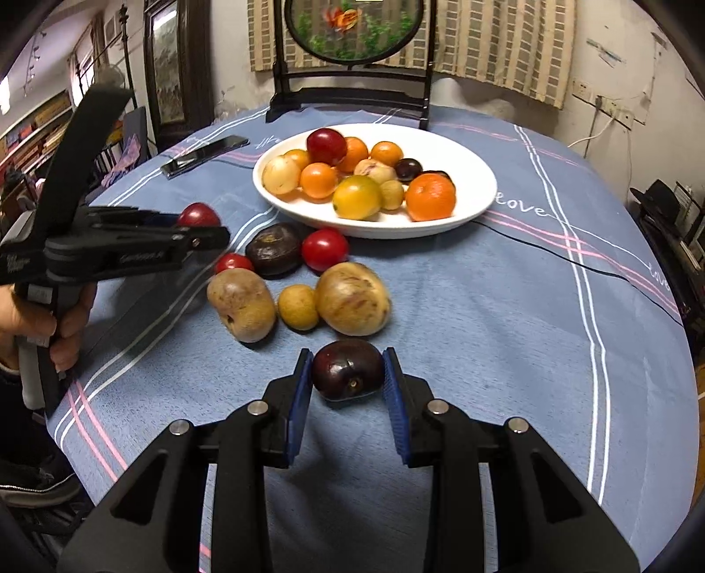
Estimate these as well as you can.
**Question:** Estimate the distance between the camera and the spot at pixel (x=287, y=475). Answer in a sentence.
**Answer:** I'd say 4 inches.

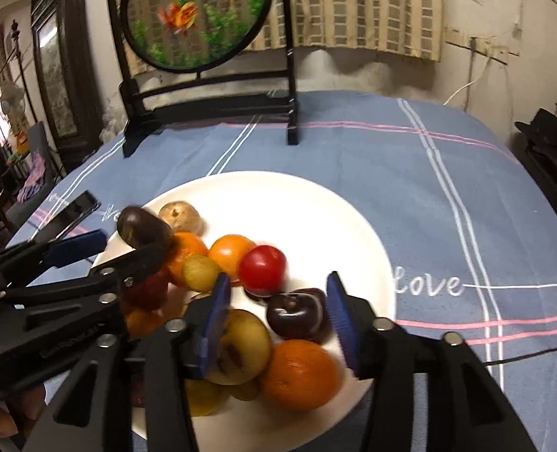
**Question:** Estimate the distance between the camera and the spot at pixel (x=254, y=325). Answer in a sentence.
**Answer:** I'd say 5 inches.

